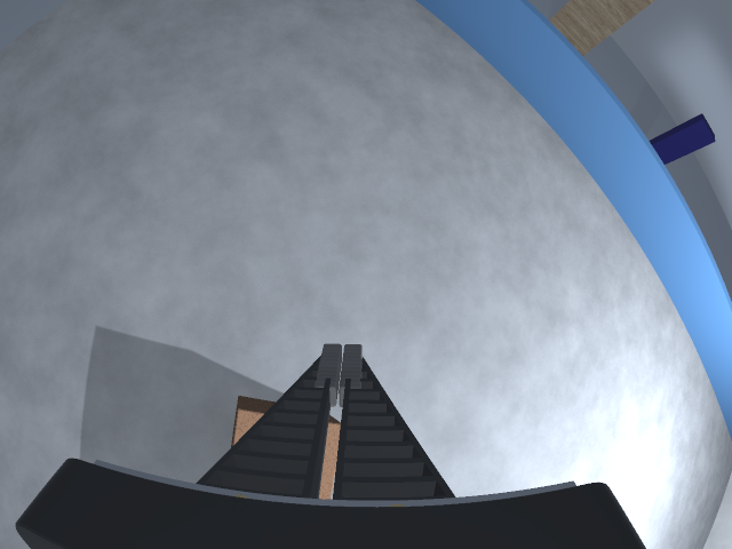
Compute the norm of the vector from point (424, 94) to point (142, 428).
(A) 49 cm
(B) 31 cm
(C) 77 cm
A
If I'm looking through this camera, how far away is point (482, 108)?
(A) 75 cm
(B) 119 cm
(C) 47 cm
C
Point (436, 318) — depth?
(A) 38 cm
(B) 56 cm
A
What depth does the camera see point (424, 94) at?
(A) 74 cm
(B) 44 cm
B
